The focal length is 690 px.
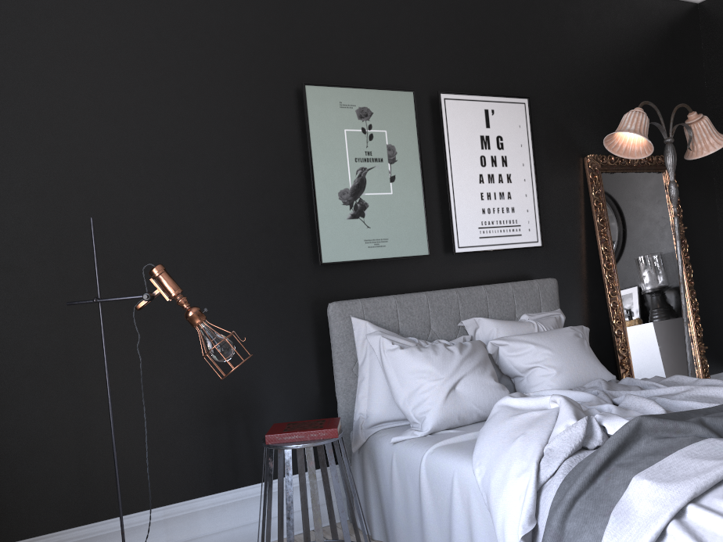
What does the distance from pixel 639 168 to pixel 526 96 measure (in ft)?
3.89

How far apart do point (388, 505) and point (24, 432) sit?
72.0 inches

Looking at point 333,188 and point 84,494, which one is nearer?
point 84,494

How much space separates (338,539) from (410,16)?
3.25 m

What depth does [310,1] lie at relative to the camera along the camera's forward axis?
422cm

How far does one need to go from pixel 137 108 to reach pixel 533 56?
287 centimetres

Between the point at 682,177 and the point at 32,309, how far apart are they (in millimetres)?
4999

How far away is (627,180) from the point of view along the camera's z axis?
17.7 feet

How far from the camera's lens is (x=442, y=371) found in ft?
12.0

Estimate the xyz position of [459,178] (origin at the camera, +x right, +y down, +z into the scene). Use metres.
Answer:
(0.65, -0.61, 4.61)

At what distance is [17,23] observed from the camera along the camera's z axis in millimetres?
3450

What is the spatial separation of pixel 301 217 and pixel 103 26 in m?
1.44

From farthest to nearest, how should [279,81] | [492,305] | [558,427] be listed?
1. [492,305]
2. [279,81]
3. [558,427]

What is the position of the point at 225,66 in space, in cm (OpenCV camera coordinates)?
(-76, -115, 394)

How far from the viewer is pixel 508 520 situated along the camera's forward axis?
2.53 m

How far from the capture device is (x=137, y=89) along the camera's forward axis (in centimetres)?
370

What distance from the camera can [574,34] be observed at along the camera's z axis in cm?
527

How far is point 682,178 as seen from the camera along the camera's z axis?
5779mm

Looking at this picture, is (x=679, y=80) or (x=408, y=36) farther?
(x=679, y=80)

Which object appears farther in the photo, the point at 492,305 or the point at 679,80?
the point at 679,80

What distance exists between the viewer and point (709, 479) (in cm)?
210

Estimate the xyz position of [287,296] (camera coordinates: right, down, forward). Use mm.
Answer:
(-428, 150, 4030)

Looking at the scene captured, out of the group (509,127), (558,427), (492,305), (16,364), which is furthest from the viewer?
(509,127)
